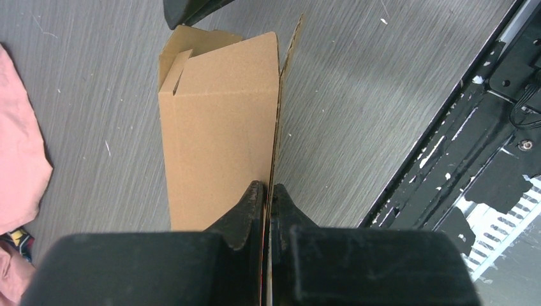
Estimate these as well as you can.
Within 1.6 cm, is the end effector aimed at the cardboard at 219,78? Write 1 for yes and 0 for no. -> 0
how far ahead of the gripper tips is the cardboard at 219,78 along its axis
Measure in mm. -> 64
